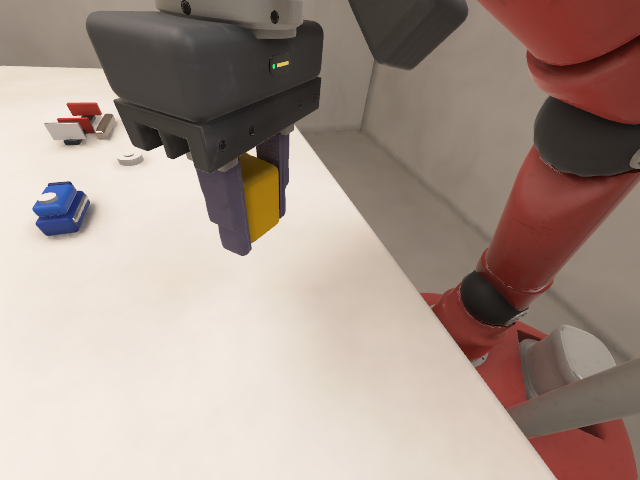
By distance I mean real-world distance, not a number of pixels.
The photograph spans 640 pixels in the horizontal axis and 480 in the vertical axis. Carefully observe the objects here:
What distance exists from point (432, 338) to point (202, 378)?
263mm

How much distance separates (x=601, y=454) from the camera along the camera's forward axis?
48.4cm

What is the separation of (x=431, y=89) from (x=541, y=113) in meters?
1.966

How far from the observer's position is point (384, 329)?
12.16 inches

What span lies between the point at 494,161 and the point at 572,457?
1.473 metres

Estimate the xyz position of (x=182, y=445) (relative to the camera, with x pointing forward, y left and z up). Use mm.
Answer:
(214, 118, -176)

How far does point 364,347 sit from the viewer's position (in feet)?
0.953

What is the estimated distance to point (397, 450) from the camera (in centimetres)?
22.6

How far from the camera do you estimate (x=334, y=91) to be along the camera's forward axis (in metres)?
2.420

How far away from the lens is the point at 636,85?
158mm

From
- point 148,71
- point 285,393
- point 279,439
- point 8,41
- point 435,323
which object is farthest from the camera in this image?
point 8,41

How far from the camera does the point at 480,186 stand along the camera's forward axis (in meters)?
1.616

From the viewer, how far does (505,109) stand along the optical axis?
139.8 centimetres

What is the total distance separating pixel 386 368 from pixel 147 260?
1.118 feet

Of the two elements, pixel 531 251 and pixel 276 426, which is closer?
pixel 276 426

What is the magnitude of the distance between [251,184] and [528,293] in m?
0.461

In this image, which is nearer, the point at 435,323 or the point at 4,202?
the point at 435,323

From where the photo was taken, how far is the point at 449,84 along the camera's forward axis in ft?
5.548

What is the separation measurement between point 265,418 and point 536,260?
0.383 m

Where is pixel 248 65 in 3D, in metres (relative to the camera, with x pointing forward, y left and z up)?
(0.102, 0.029, 0.071)

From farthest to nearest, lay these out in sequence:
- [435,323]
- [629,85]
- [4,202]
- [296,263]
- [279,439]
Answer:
[4,202]
[296,263]
[435,323]
[279,439]
[629,85]

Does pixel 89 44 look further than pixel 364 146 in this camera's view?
No

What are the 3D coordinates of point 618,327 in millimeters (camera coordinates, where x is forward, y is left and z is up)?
(1127, -1345, -394)
